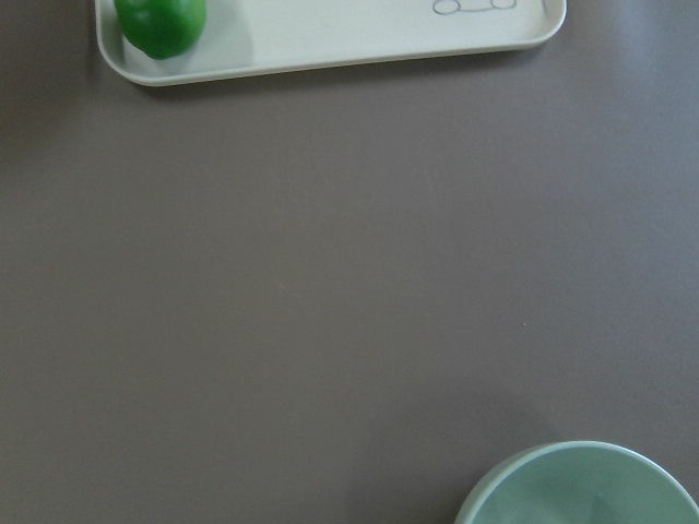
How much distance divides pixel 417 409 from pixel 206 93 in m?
0.24

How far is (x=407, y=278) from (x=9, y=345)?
234 mm

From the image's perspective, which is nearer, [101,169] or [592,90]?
[101,169]

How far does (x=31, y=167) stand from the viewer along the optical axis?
30.6 cm

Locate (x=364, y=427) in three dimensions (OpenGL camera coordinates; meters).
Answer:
(0.008, -0.095, -0.297)

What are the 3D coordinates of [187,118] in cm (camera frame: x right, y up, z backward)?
(-10.3, 9.3, -32.1)

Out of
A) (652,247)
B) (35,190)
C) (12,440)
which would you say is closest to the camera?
(12,440)

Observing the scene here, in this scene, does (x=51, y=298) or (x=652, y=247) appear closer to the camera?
(x=51, y=298)

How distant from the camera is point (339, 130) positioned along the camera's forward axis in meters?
0.33

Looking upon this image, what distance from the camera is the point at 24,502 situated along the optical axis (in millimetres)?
273

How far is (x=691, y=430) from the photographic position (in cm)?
31.4

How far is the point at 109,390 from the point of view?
28.8 cm

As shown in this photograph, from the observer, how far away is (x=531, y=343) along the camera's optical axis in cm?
31.5

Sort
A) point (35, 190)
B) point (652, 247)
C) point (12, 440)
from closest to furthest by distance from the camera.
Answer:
1. point (12, 440)
2. point (35, 190)
3. point (652, 247)

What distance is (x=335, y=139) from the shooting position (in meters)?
0.33

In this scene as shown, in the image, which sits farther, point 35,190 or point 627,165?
point 627,165

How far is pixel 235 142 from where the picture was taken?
1.054 feet

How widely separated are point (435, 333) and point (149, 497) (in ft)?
0.61

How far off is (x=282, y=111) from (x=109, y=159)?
11.1 centimetres

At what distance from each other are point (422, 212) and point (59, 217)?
0.723 ft

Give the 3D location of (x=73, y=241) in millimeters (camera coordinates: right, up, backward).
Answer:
(-164, 14, -301)

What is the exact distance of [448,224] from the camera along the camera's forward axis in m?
0.33

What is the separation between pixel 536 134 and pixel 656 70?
10.7cm
